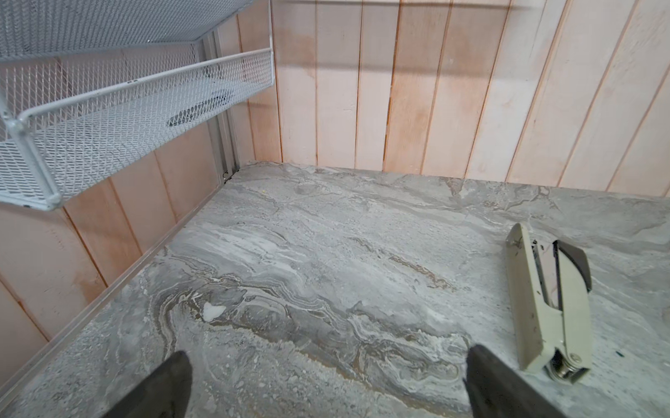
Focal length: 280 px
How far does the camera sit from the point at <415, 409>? 19.7 centimeters
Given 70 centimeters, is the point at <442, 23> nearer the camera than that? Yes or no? yes
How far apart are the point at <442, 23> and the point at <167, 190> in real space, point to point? 45.5 centimeters
